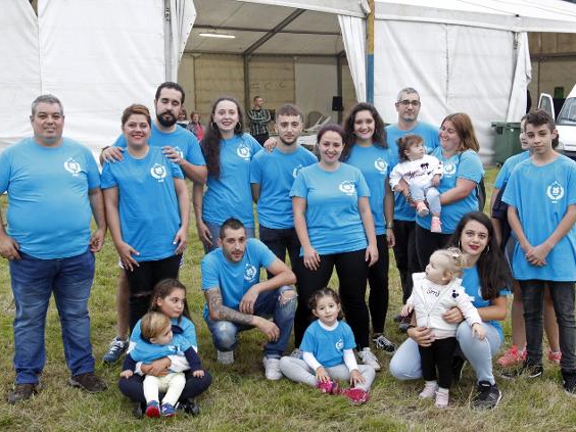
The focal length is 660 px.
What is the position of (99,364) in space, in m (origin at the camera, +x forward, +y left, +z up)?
(4.38, 1.25, -0.98)

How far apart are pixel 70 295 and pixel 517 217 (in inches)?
105

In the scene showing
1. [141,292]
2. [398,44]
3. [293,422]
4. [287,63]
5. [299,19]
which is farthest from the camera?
[287,63]

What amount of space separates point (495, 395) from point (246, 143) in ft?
7.46

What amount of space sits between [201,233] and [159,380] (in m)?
1.27

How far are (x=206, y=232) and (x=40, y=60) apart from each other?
6.78m

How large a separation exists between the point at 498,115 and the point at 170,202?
12.5m

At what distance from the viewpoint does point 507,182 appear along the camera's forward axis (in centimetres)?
413

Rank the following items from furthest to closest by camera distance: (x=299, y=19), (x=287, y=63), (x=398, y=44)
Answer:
(x=287, y=63)
(x=299, y=19)
(x=398, y=44)

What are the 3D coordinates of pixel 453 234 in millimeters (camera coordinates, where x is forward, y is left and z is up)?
(4041, -1010, -112)

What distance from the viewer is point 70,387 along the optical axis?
3.95 meters

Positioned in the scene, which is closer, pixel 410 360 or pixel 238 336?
pixel 410 360

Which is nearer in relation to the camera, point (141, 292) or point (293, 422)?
point (293, 422)

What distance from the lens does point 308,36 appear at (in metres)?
19.6

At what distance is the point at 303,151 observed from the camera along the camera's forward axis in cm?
456

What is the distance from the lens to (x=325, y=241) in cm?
423

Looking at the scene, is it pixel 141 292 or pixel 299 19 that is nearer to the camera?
pixel 141 292

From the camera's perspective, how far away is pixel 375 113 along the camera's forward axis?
4508 millimetres

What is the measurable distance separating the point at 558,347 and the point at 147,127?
297cm

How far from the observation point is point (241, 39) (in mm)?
18758

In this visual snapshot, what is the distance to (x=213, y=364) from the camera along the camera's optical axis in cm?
439

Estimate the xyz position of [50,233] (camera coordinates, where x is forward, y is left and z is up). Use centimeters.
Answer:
(365, 131, -10)

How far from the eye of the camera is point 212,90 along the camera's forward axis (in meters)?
20.0
